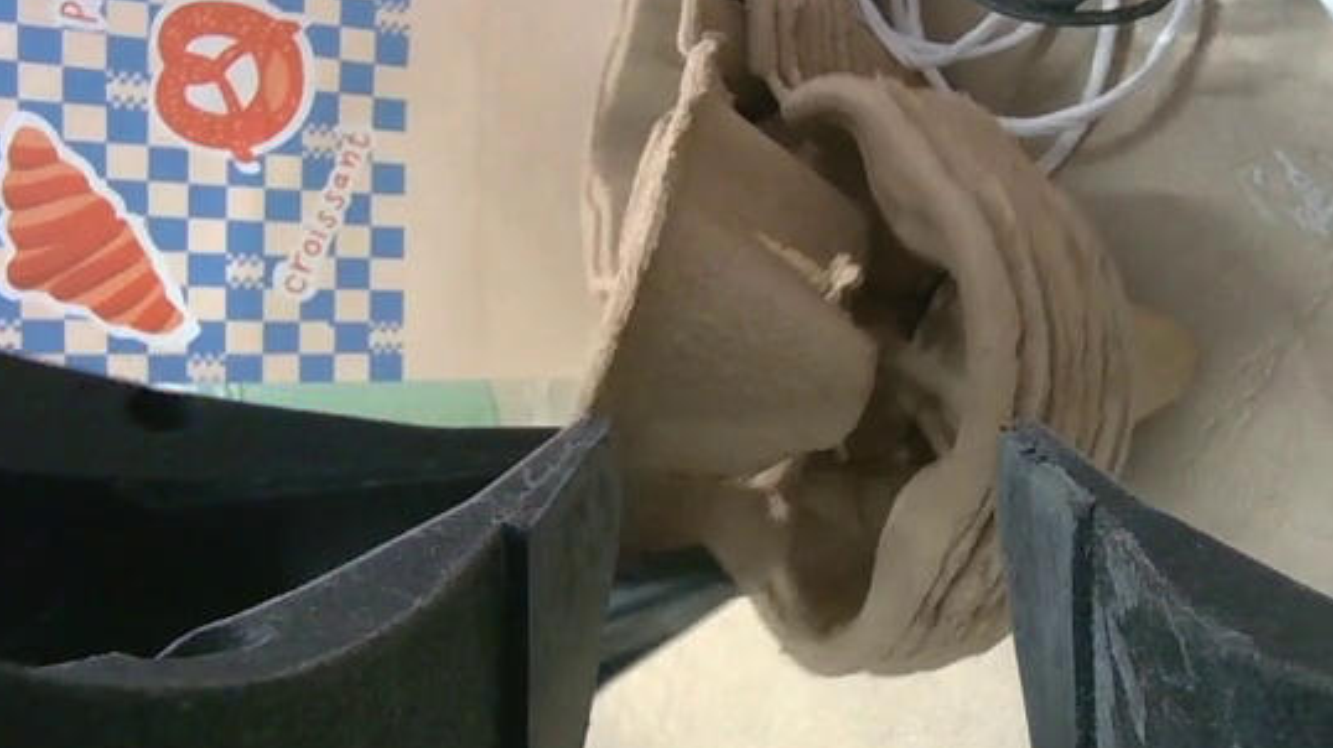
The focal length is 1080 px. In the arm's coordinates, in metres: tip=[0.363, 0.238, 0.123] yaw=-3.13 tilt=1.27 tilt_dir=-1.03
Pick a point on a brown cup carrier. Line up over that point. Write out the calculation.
Brown cup carrier: at (853, 273)
Spot straight below the gripper: (1299, 429)
Gap right in the image ~ -0.014 m
Gap up in the image ~ 0.025 m
Image right, in the arm's axes = (cos(yaw), sin(yaw)) = (cos(-3.13), sin(-3.13)) = (-1.000, -0.012)
Image up, in the arm's axes = (-sin(yaw), cos(yaw)) = (0.012, -1.000)
Move = gap right * image right + gap up * image up = -0.014 * (-1.000, -0.012) + 0.025 * (0.012, -1.000) = (0.014, -0.025) m
Target = tip + move = (0.363, 0.238) + (0.014, -0.025) = (0.377, 0.213) m
Distance to move = sqrt(0.014**2 + (-0.025)**2) = 0.029 m
Lined up before the move (within 0.02 m)? 0.029 >= 0.02, so no
